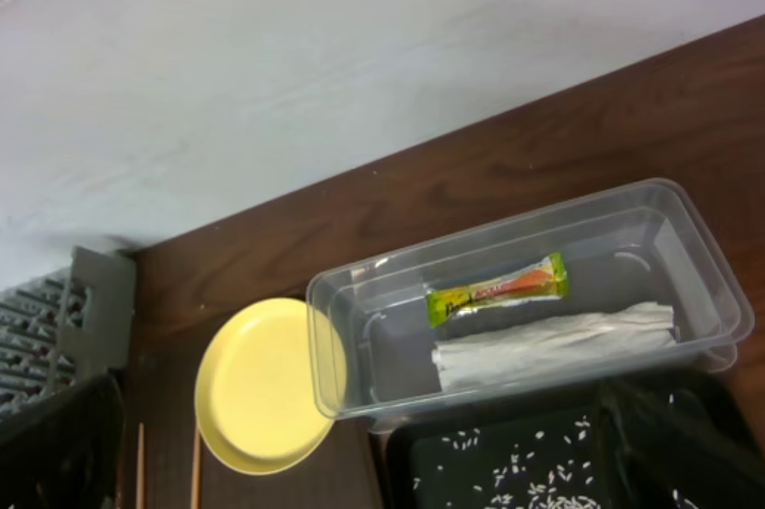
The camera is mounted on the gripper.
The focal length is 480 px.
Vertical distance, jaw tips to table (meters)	0.379
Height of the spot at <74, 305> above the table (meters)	0.079
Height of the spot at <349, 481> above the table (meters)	0.000
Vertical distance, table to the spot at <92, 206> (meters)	0.119
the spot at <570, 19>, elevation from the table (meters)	0.099
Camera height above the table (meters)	0.471
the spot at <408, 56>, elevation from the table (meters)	0.135
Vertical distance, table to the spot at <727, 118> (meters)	0.000
